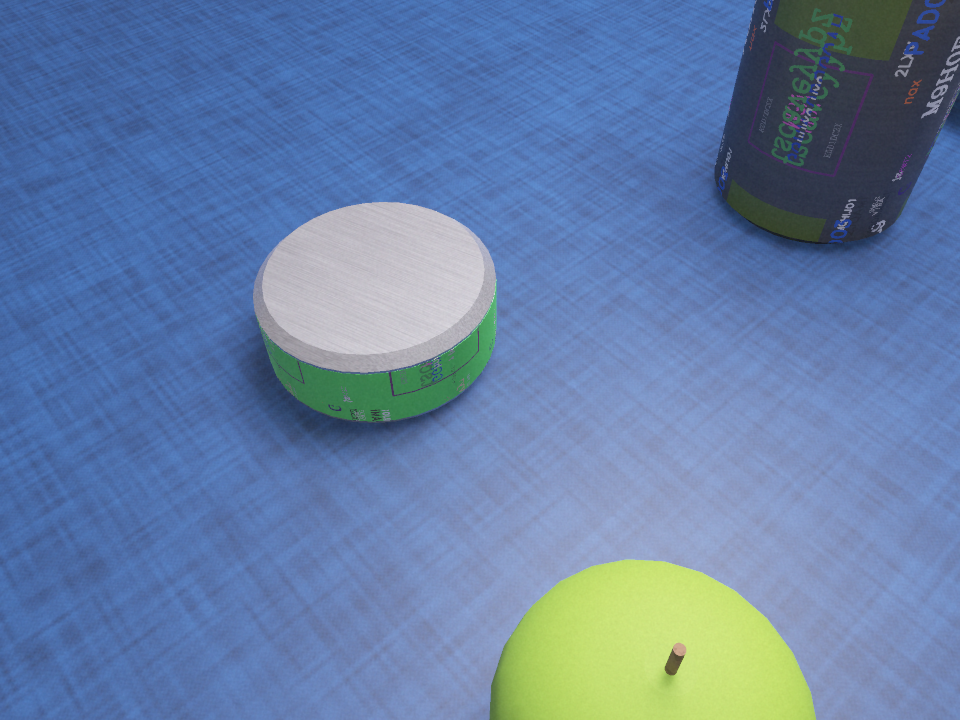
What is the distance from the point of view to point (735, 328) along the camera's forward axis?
1.013 feet

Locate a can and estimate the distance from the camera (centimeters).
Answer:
[377, 311], 26.9 centimeters

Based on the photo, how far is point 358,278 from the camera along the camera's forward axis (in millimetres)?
279

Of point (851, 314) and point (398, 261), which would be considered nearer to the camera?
point (398, 261)

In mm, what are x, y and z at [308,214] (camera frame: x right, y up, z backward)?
(-76, 64, -358)

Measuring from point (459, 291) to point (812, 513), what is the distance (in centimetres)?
13.4

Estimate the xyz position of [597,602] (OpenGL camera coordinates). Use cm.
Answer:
(2.5, -5.2, -17.3)

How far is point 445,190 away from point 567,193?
0.055m

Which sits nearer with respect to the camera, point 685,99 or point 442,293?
point 442,293

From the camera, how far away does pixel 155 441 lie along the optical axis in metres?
0.278

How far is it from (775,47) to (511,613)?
21.8cm

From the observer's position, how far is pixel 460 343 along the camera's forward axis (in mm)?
265

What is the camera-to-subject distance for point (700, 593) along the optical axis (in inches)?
6.85

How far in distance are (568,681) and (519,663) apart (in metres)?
0.014

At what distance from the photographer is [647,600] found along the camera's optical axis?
170 mm

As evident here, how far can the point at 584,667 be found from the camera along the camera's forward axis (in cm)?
16.2

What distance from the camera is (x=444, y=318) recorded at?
10.47 inches

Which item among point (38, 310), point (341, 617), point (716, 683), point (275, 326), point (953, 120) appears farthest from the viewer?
point (953, 120)
